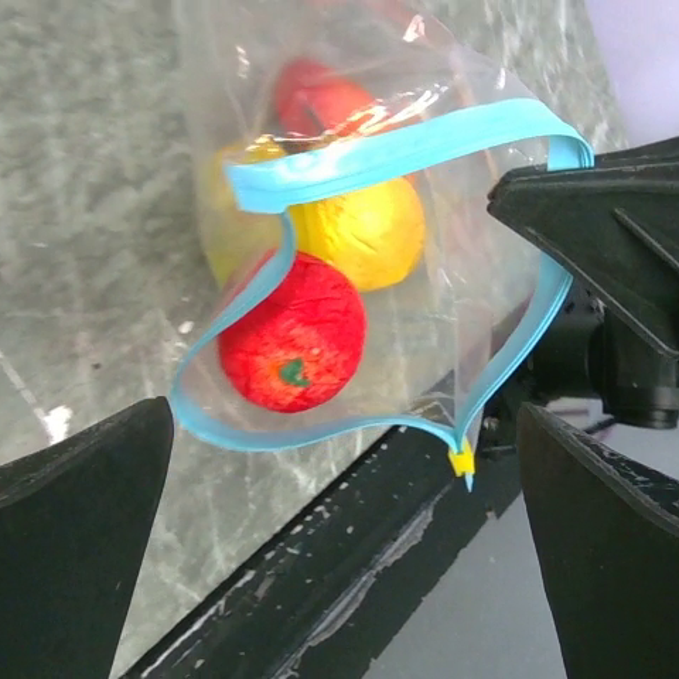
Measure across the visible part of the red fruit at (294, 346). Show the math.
True span ≈ 6.4 cm
Edges: (245, 397), (353, 287)
Apparent span = √((353 − 245)² + (397 − 287)²) = 154 px
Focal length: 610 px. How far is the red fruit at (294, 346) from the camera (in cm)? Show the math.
Depth = focal length × true span ÷ apparent span = 610 × 6.4 ÷ 154 = 25.4 cm
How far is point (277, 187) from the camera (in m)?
0.170
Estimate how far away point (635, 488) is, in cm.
9.1
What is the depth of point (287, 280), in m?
0.245
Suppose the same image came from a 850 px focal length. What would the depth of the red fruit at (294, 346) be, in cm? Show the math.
Depth = focal length × true span ÷ apparent span = 850 × 6.4 ÷ 154 = 35.3 cm
